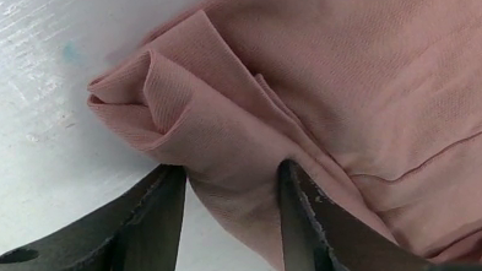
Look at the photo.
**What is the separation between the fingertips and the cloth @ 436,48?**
Roughly 7.3cm

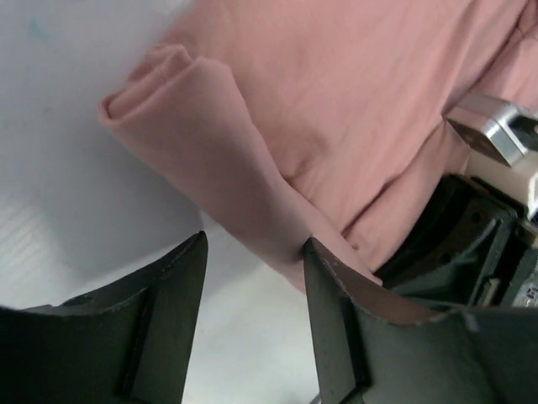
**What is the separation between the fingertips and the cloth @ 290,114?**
Roughly 6.1cm

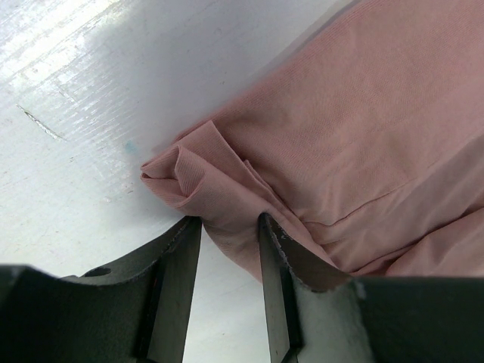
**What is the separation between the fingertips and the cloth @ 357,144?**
Roughly 7.3cm

